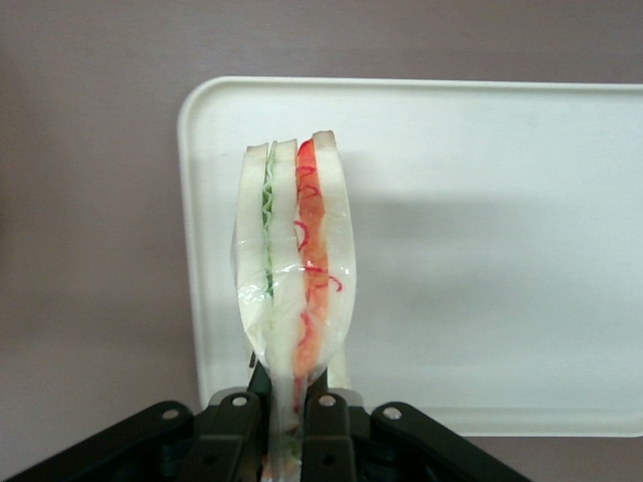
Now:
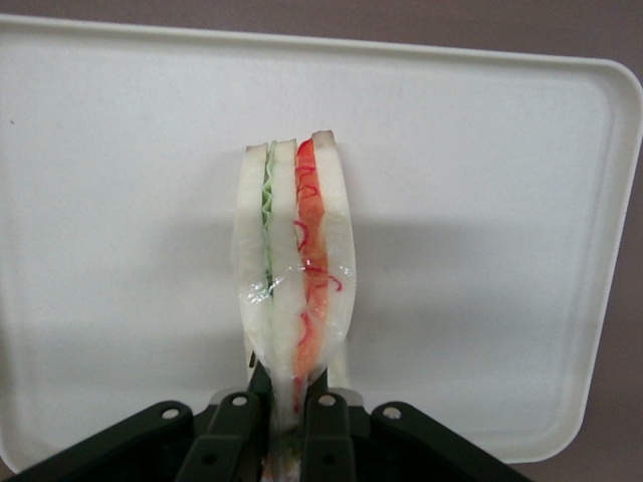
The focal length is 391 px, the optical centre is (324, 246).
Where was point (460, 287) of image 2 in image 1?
[575, 284]
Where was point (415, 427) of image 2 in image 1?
on the gripper
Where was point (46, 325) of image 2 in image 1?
[237, 310]
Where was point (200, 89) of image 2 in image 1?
[369, 123]
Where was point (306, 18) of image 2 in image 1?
[459, 61]
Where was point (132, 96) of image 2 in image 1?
[314, 131]
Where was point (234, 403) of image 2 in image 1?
on the gripper
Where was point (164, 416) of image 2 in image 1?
on the gripper
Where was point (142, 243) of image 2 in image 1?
hidden
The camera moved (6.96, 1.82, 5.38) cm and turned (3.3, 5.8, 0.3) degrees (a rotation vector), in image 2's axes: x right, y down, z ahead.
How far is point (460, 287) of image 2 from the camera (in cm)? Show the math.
Match in image 1: (575, 284)
Lens distortion: small
Without the rotation = (575, 284) rotated by (-3.3, -5.8, -0.3) degrees = (524, 303)
Disparity in x = 524 - 460 = 64 px
Pixels from centre = 524 - 324 = 200 px
Depth = (focal length * move right - pixels from centre * move ahead) / disparity = (391 * 6.96 - 200 * 5.38) / 64 = (2721.36 - 1076) / 64 = 1645.36 / 64 = 25.7 cm
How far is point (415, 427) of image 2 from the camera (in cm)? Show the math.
Match in image 1: it moves with the camera, so can't triangulate
Depth by eye ≈ 10.3 cm
